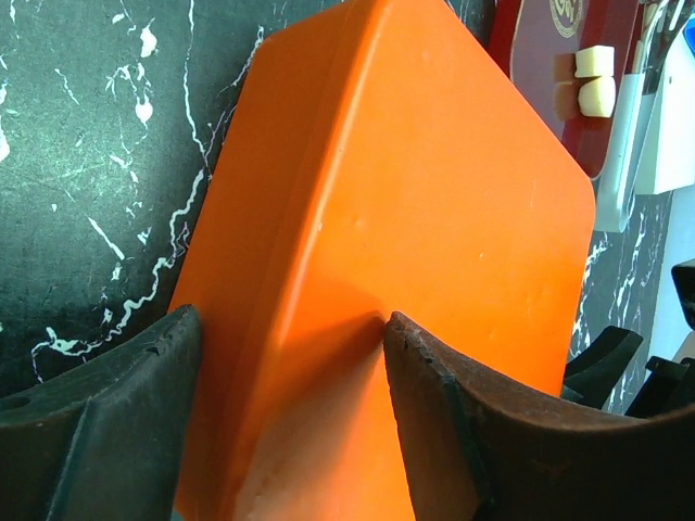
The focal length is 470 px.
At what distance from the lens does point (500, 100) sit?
0.181m

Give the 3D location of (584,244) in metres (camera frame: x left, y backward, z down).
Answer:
(-0.125, -0.263, -0.008)

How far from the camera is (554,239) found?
0.232m

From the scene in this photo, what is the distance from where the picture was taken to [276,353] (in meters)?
0.118

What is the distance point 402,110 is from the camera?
14.1 cm

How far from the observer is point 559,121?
36.8 centimetres

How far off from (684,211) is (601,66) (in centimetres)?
40.7

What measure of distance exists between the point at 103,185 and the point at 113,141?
0.047 feet

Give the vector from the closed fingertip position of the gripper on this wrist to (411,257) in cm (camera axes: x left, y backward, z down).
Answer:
(-3.8, -0.4, -2.0)

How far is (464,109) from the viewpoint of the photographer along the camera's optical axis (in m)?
0.164

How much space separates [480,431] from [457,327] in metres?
0.106

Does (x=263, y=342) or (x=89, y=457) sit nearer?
(x=89, y=457)

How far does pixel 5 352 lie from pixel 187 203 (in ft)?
0.243

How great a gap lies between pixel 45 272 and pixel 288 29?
0.111 metres

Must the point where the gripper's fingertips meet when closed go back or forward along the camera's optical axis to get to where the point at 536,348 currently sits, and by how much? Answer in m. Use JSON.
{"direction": "forward", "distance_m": 0.085}

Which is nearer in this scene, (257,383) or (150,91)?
(257,383)

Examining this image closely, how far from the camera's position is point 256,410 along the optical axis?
0.117 metres

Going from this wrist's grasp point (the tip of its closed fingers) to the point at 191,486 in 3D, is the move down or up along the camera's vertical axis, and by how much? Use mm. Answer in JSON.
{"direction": "down", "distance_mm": 41}

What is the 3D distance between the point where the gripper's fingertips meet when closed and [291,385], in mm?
29

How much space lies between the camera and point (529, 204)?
0.685 ft

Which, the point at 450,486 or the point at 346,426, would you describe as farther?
the point at 346,426

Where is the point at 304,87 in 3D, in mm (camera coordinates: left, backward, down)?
(13, -138, -51)

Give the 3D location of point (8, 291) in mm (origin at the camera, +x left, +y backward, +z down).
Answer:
(99, -127, 9)

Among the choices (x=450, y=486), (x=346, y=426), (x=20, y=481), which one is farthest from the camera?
(x=346, y=426)

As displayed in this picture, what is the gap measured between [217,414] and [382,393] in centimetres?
5.5

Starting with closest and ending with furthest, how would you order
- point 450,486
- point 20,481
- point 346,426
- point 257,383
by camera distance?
1. point 20,481
2. point 450,486
3. point 257,383
4. point 346,426

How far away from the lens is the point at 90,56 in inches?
5.38
